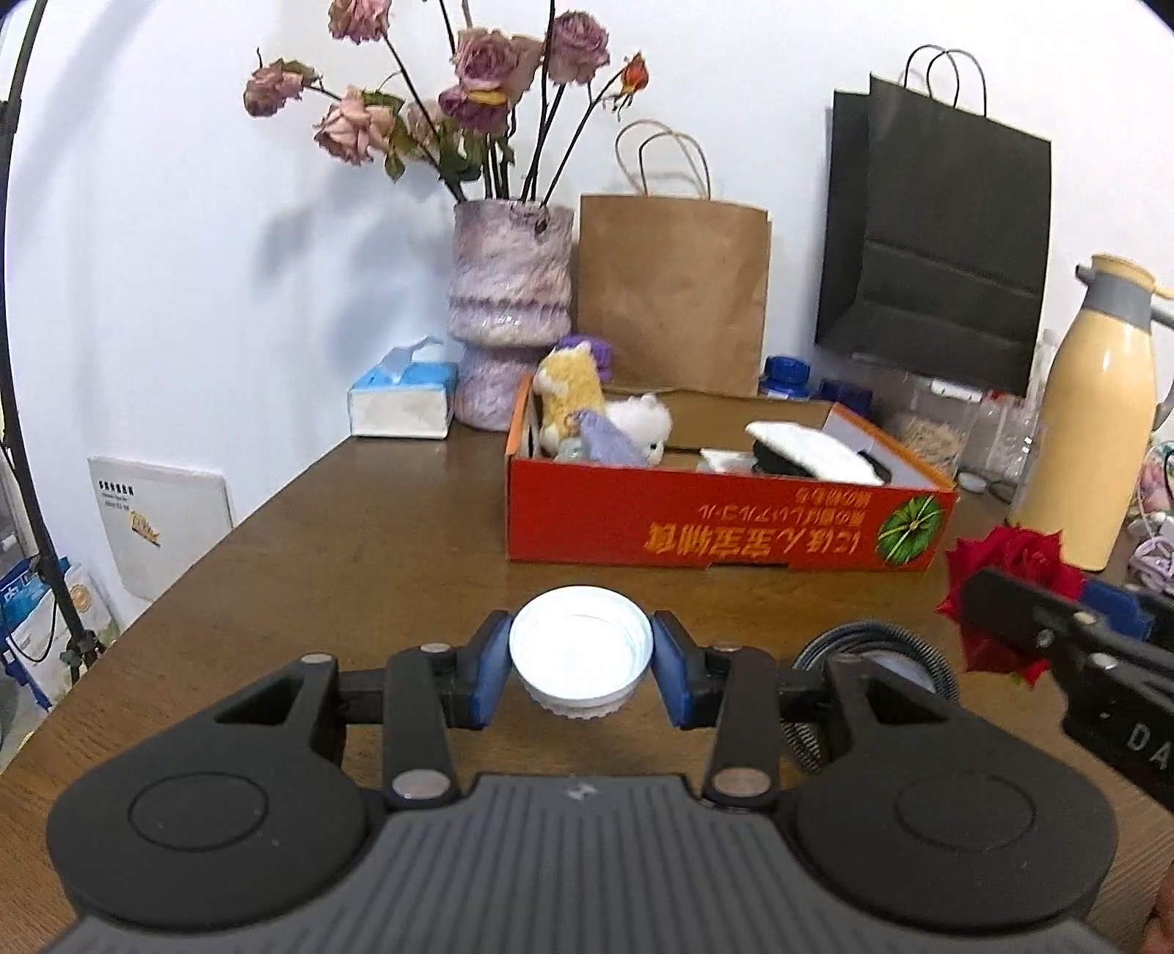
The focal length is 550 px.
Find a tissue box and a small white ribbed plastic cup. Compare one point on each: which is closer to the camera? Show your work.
Tissue box: pixel (413, 405), depth ≈ 51.7 cm
Small white ribbed plastic cup: pixel (596, 624), depth ≈ 13.7 cm
Compare the depths: 13.7 < 51.7
Closer to the camera: small white ribbed plastic cup
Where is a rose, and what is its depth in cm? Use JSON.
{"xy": [577, 34], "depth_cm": 33.5}
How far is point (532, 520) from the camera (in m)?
0.327
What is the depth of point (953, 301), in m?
0.460
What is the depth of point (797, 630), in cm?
29.5
